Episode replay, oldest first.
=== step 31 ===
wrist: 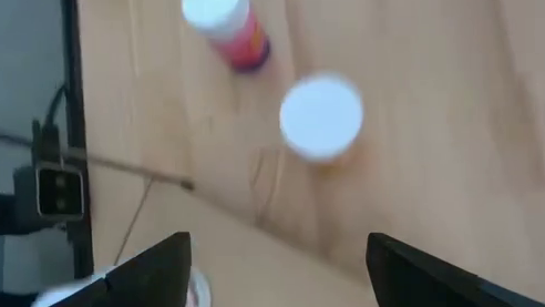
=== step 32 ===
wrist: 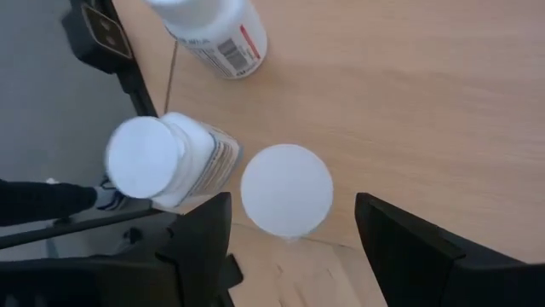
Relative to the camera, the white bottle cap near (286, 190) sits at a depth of 129 mm.
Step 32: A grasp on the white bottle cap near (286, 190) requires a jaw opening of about 44 mm.
